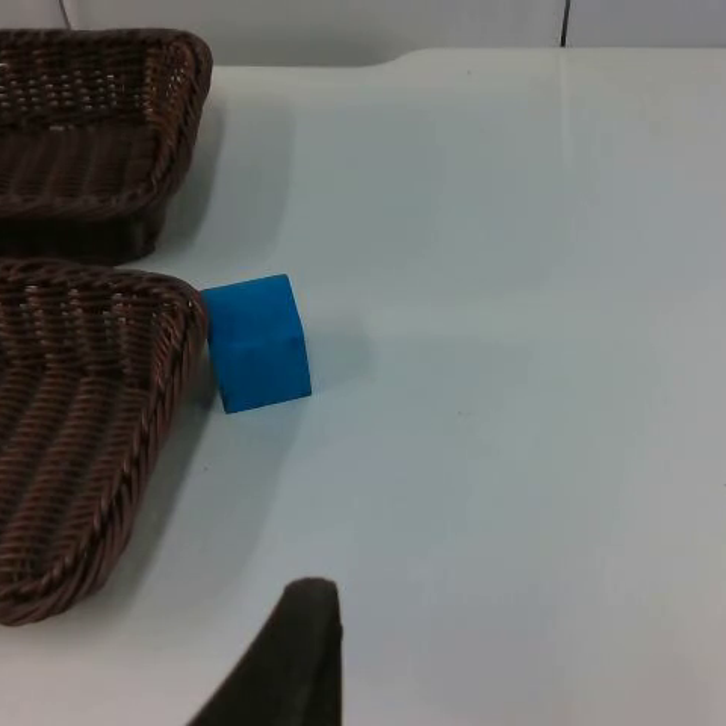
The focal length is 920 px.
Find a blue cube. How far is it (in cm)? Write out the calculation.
Position in the image: (256, 341)
Edge pixels: (244, 283), (269, 405)
Apparent size = √((269 − 244)² + (405 − 283)²) = 125 px
Physical size ≈ 6.7 cm
Distance = focal length × physical size ÷ apparent size = 920 × 6.7 ÷ 125 = 49.3 cm
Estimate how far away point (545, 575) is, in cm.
43.2
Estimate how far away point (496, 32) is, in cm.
72.5
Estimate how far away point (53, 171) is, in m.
0.617
